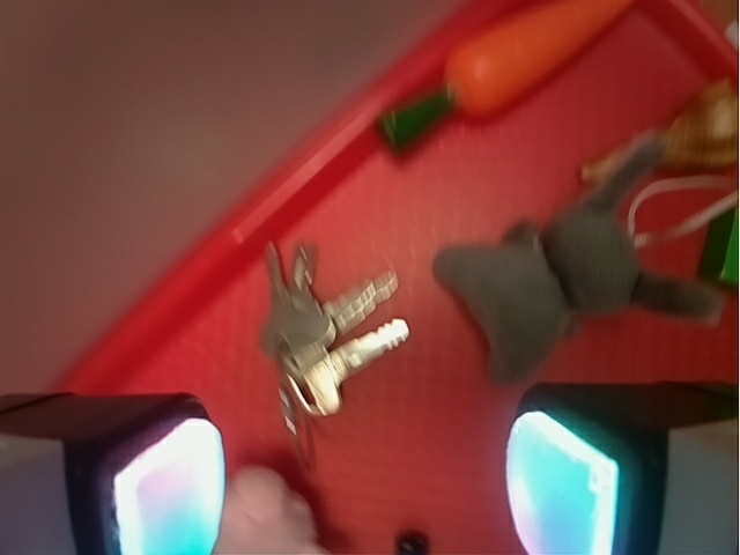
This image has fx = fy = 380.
the silver keys near <319, 328> distance from lens (mm): 160
direct distance the toy carrot near <520, 52>–the grey plush bunny near <556, 285> (mm): 87
closer one (pixel <687, 275>, pixel <63, 266>): pixel <687, 275>
pixel <338, 177> compared to the grey plush bunny near <556, 285>, nearer: grey plush bunny near <556, 285>
larger camera distance pixel <319, 44> or the toy carrot near <520, 52>: pixel <319, 44>
